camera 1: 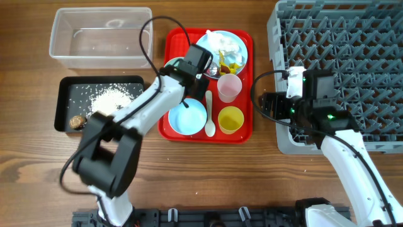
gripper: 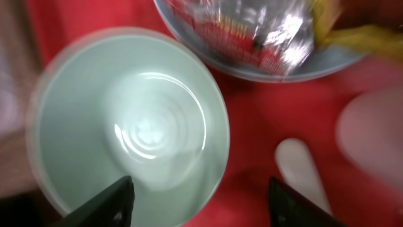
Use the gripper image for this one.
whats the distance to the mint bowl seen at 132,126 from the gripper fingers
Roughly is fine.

Around 91 millimeters

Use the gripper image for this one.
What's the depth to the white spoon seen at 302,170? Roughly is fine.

Around 143 millimeters

